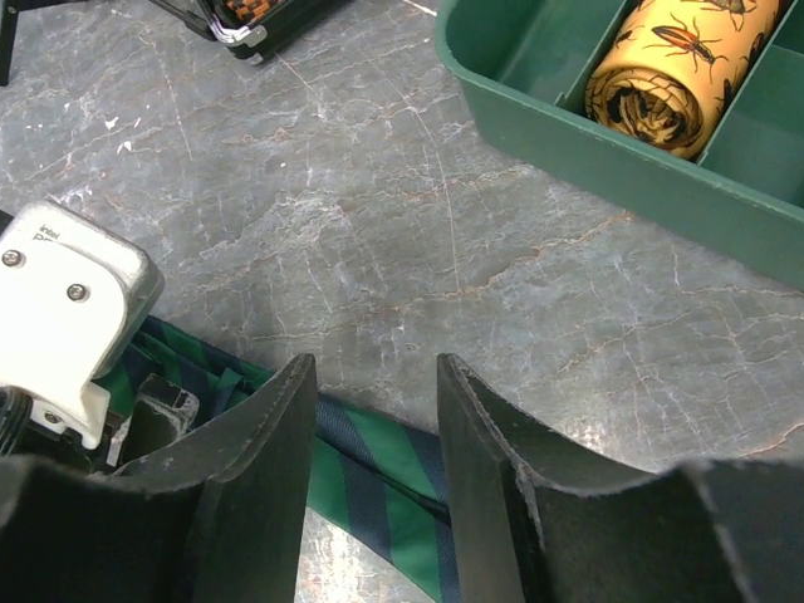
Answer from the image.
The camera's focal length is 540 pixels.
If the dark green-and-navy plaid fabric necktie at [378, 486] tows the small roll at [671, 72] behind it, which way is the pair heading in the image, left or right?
left
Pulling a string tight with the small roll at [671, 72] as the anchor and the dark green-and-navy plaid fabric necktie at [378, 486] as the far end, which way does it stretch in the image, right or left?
left
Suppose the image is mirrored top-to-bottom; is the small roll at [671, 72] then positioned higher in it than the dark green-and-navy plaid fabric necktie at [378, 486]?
no
